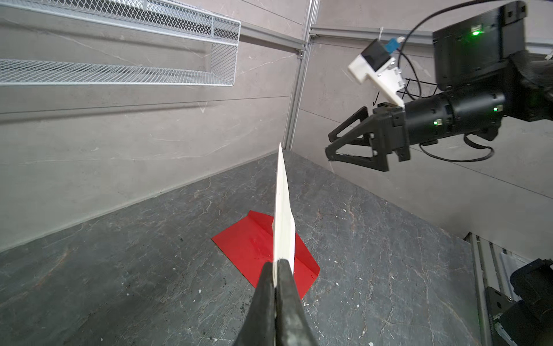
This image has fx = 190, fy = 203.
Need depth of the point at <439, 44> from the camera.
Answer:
23.0 centimeters.
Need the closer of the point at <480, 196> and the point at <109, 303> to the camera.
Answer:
The point at <109, 303>.
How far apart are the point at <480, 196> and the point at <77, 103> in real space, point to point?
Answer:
103.3 centimeters.
